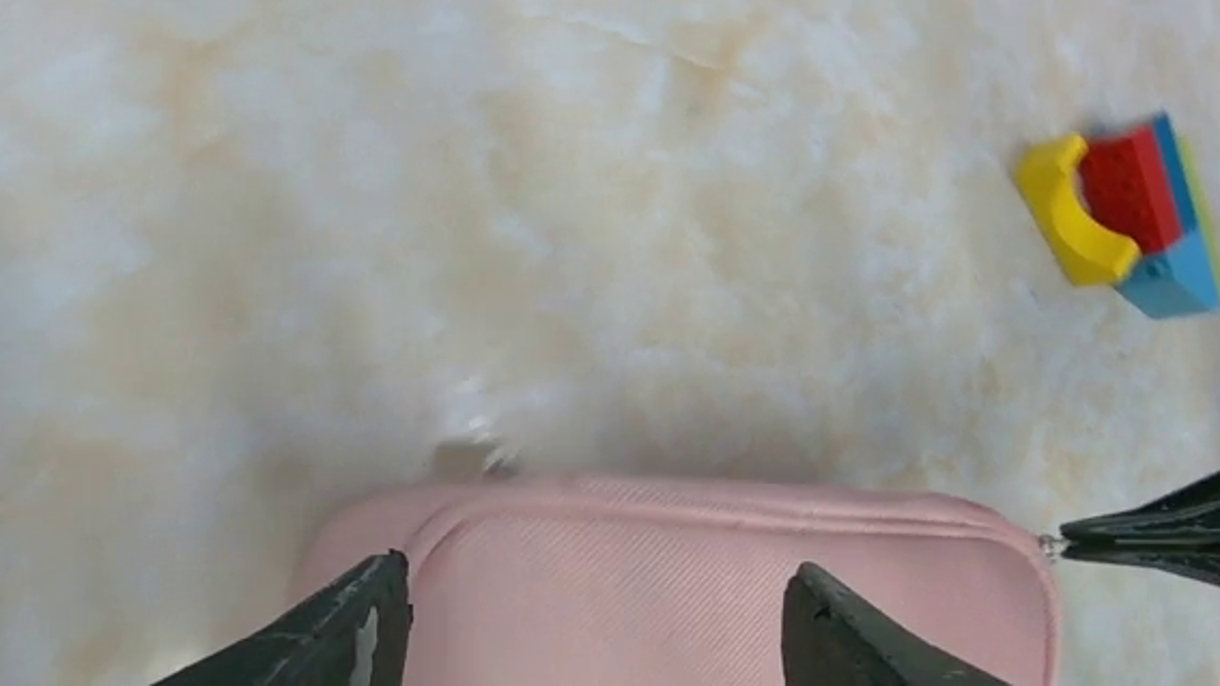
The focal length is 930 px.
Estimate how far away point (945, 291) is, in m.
0.439
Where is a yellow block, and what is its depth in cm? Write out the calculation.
Location: (1094, 252)
Endpoints: (1042, 145), (1109, 282)
Size in pixels = √((1109 - 1042)² + (282 - 145)²) = 153 px
True size ≈ 7.9 cm
Depth = focal length · true size / size in pixels = 930 · 7.9 / 153 = 48.0 cm
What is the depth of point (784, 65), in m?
0.387
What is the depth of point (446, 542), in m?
0.210
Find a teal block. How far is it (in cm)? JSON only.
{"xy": [1171, 284], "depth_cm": 49.0}
